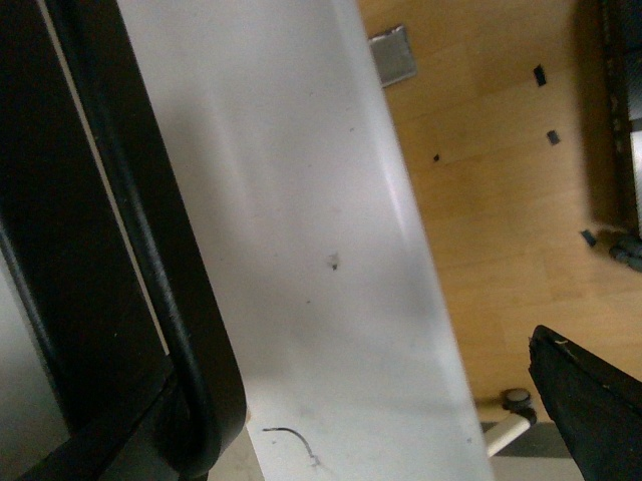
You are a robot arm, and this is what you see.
Input: What's the range from the camera to the handle located at (192, 402)?
A. 8.3 cm
B. 5.8 cm
Output: A
Input: For point (29, 195) and point (264, 70), whose distance to the camera is larger?
A. point (29, 195)
B. point (264, 70)
Output: B
Input: Report the depth value at point (401, 377).
A. 8.3 cm
B. 14.3 cm
C. 24.9 cm
D. 43.1 cm
Output: C
Input: distance from the handle located at (192, 402) to point (264, 70)?
A. 46.9 cm
B. 20.4 cm
C. 30.9 cm
D. 71.1 cm
Output: B
Input: Tell me how far into the scene point (286, 458) sits, measured from the camera.
A. 17.0 cm
B. 29.9 cm
Output: B
